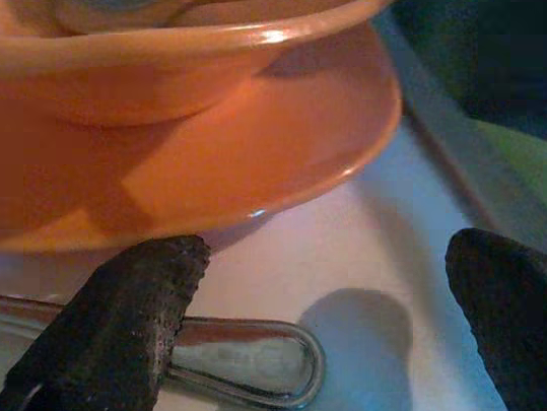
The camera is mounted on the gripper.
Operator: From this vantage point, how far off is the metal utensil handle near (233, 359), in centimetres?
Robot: ~10.3 cm.
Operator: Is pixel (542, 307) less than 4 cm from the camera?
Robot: No.
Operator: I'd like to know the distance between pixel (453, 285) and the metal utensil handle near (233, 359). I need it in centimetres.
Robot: ~5.7 cm.
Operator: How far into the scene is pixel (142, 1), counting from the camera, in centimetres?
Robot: ~16.2 cm.
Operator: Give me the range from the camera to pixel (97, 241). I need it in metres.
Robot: ~0.096 m.
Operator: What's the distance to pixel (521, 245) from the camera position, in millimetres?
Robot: ~81 mm.
